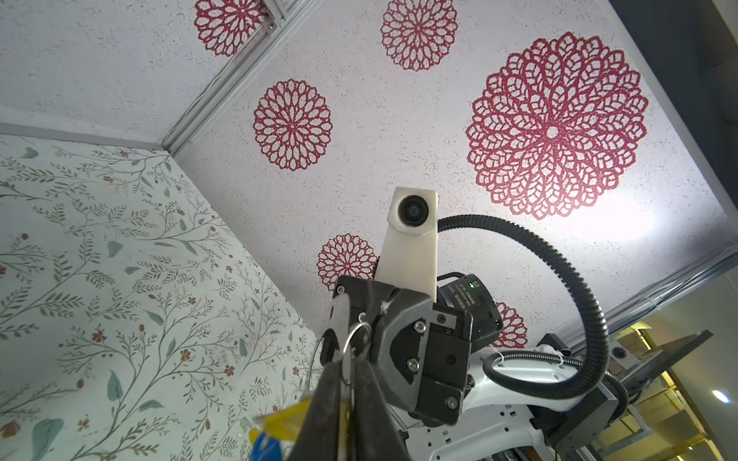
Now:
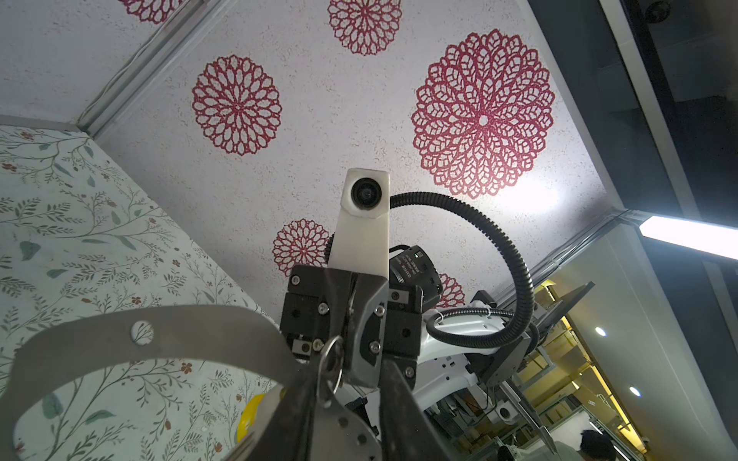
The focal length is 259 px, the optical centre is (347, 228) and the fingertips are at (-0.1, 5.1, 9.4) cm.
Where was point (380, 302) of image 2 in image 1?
[420, 317]
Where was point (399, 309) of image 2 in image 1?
[446, 333]
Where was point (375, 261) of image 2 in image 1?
[421, 280]
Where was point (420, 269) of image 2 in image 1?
[476, 300]
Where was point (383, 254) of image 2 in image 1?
[430, 273]
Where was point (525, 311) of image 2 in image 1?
[598, 354]
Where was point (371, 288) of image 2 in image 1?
[411, 299]
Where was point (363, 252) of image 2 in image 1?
[409, 270]
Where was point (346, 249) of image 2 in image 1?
[391, 265]
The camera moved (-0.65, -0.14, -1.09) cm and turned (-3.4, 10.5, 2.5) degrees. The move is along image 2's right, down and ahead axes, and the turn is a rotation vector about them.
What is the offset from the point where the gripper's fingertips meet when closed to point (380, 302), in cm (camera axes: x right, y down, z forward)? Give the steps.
Match in image 1: (420, 317)
Lens distortion: small
With the camera's turn undone = (420, 317) rotated by (3.4, -10.5, -2.5) degrees = (373, 295)
Disparity in x = 373 - 380 = -7 px, too small to triangulate
Depth by eye: about 15.6 cm
Right of the camera: about 2.0 cm
Down from the camera: about 4.2 cm
From the fingertips = (right, down, depth) - fingertips = (2.0, 4.2, 15.6) - (-0.1, 5.1, 9.4) = (2.1, -0.9, 6.2) cm
Between the fingers? no
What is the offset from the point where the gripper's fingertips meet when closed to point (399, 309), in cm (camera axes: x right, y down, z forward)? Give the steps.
Match in image 1: (446, 333)
Lens distortion: small
With the camera's turn undone = (446, 333) rotated by (3.4, -10.5, -2.5) degrees = (397, 308)
Disparity in x = 397 - 399 = -2 px, too small to triangulate
Depth by eye: about 19.7 cm
Right of the camera: about 4.0 cm
Down from the camera: about 5.8 cm
From the fingertips = (right, down, depth) - fingertips = (4.0, 5.8, 19.7) - (-0.1, 5.1, 9.4) = (4.1, 0.7, 10.3) cm
Between the fingers? no
